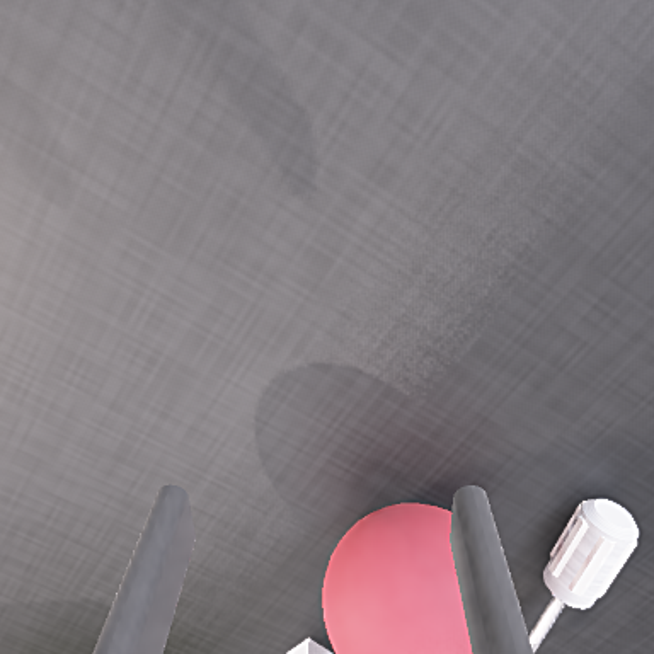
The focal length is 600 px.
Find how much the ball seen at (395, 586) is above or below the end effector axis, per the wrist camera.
down by 4.8 centimetres
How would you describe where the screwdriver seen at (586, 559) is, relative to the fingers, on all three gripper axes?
right by 9.8 centimetres / down by 6.8 centimetres / forward by 5.0 centimetres
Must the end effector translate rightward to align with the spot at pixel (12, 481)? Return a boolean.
false
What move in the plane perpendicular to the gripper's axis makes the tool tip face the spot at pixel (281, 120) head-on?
left by 1.4 centimetres / up by 8.5 centimetres
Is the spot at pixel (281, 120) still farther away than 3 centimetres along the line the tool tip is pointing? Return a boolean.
true
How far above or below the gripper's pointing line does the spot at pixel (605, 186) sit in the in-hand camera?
up by 6.6 centimetres
